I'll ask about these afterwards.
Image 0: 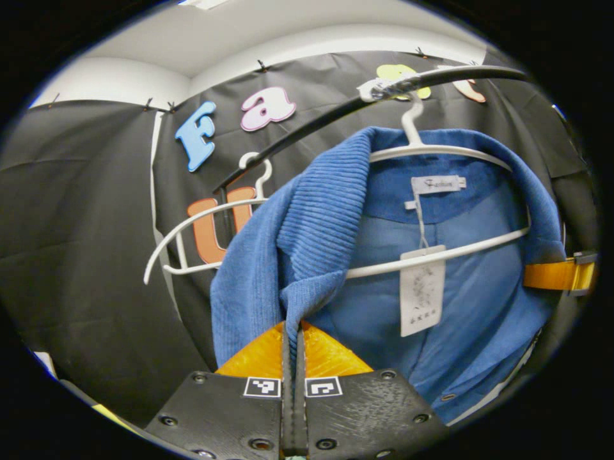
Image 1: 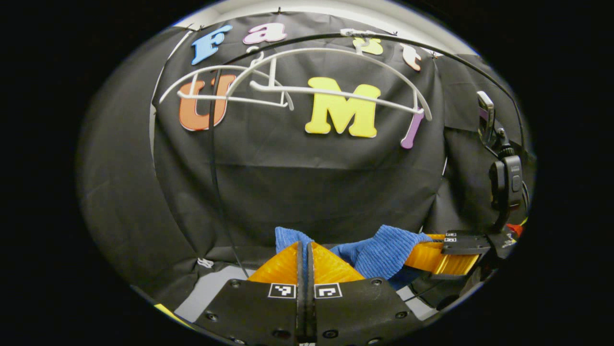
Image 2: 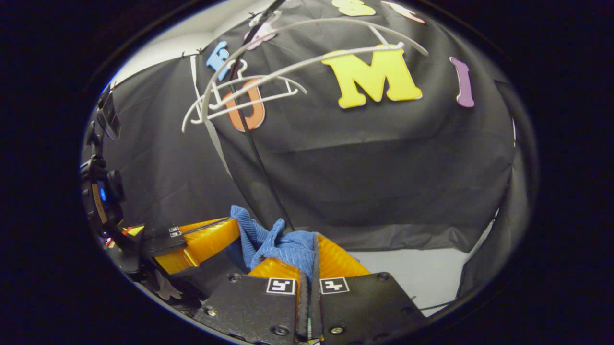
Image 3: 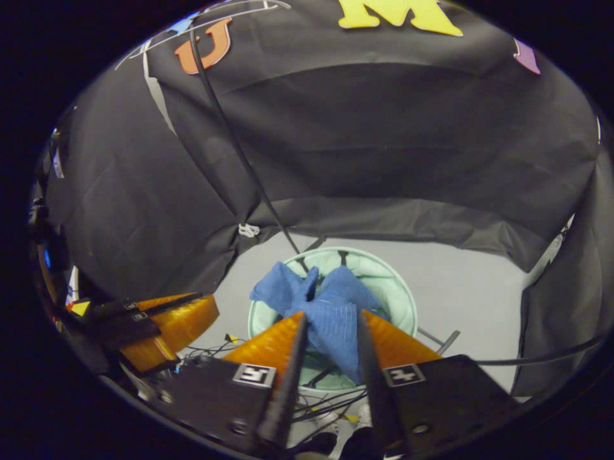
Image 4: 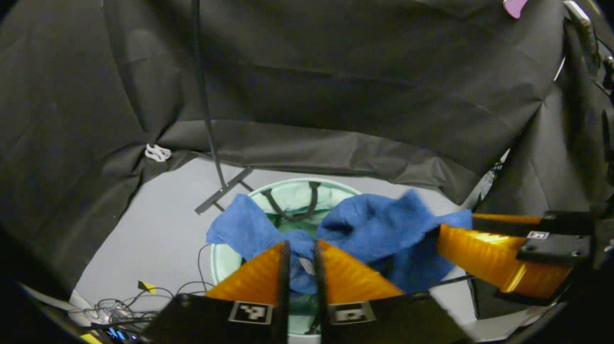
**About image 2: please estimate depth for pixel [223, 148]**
about 93.1 centimeters

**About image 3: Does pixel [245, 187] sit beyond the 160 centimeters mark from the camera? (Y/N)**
N

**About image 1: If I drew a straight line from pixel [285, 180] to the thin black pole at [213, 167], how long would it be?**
about 31.1 centimeters

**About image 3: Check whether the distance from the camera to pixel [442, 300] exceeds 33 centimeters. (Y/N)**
Y

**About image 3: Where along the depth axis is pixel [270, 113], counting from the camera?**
about 59.4 centimeters

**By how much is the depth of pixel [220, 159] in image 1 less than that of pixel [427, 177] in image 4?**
50.4 centimeters

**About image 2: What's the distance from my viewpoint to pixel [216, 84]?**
about 66.1 centimeters

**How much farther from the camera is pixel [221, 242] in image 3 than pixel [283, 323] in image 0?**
93.6 centimeters

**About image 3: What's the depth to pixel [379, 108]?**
about 47.2 centimeters

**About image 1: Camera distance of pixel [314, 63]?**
about 49.3 centimeters

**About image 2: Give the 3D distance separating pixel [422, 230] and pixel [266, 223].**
about 120.0 centimeters

